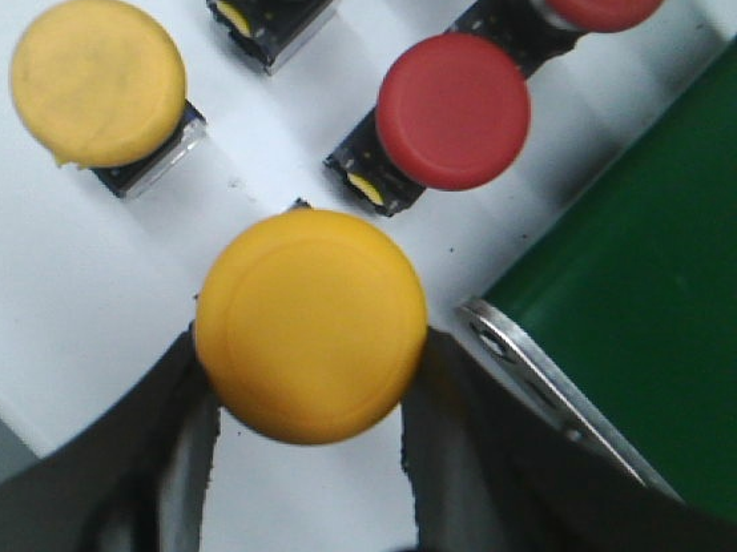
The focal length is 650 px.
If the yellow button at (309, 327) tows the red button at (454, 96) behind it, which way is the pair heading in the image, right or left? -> left
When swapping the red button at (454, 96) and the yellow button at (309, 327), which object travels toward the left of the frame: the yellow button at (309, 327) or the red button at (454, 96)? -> the red button
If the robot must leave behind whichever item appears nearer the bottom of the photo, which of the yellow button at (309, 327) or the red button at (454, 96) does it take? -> the red button
